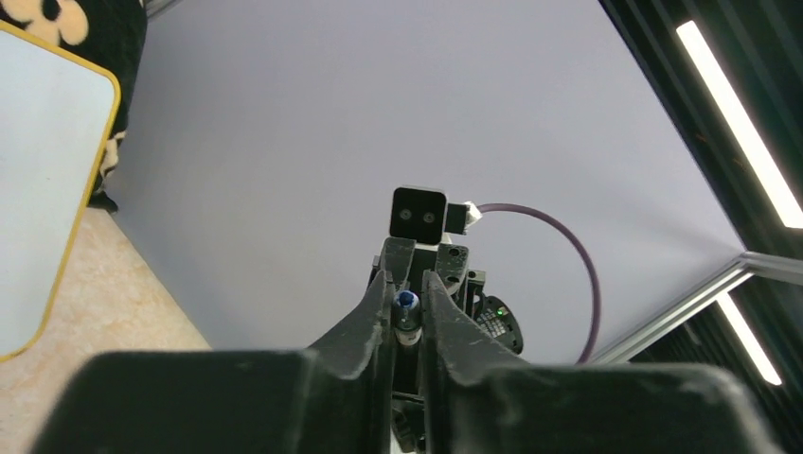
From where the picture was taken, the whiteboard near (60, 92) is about 0.327 m away.
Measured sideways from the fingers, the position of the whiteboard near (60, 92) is 0.282 m left.
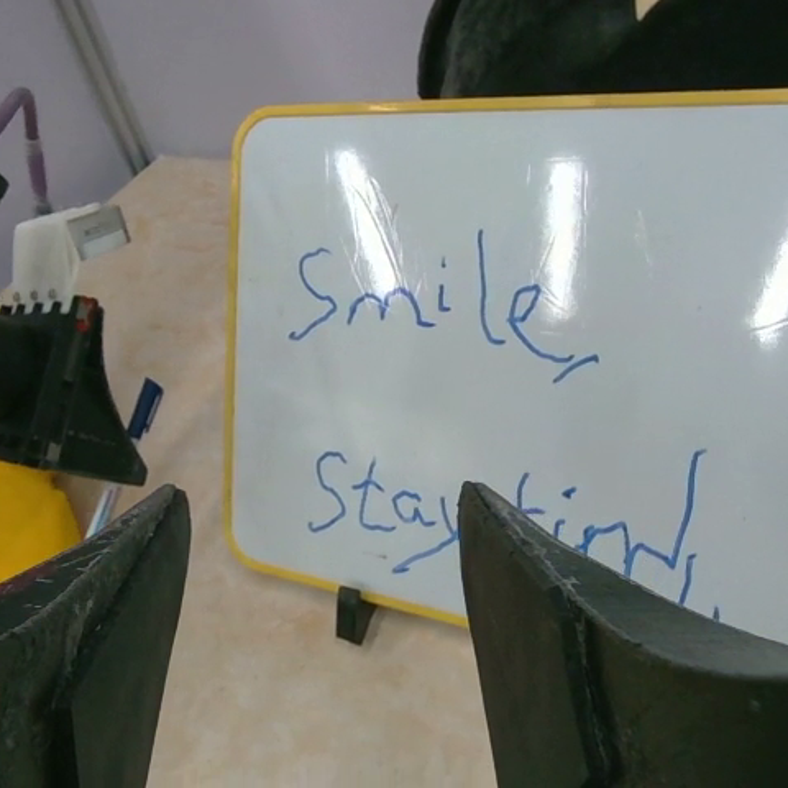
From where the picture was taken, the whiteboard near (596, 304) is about 0.342 m away.
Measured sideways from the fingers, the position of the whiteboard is 0.126 m right.
